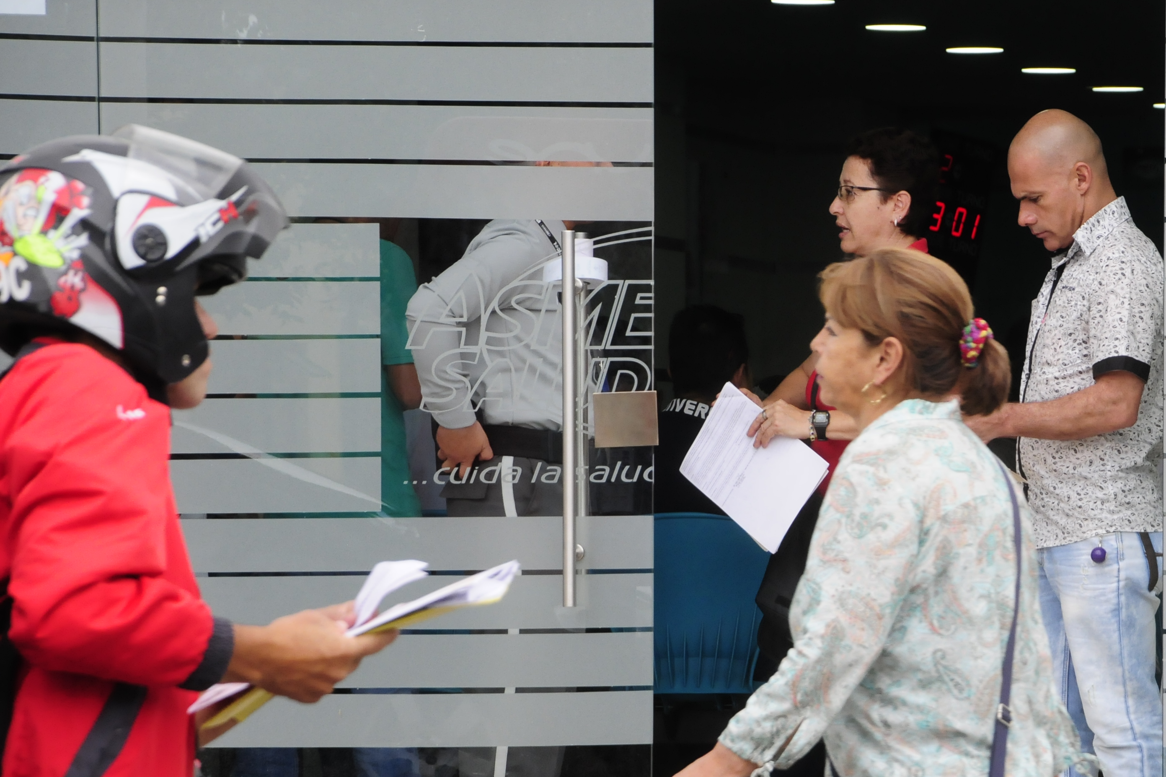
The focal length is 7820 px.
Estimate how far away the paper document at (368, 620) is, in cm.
790.0
